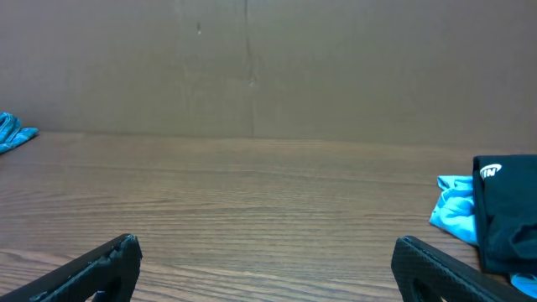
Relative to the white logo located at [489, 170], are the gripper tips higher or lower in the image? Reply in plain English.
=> The gripper tips are lower in the image.
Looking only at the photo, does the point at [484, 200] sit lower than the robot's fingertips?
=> No.
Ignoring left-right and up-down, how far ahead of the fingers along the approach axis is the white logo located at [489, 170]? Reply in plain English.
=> Looking down the gripper's axis, the fingertips are behind the white logo located at [489, 170] by 23.9 cm.
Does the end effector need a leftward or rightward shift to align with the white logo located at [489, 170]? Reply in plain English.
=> With the gripper as reference, the white logo located at [489, 170] sits to the right.
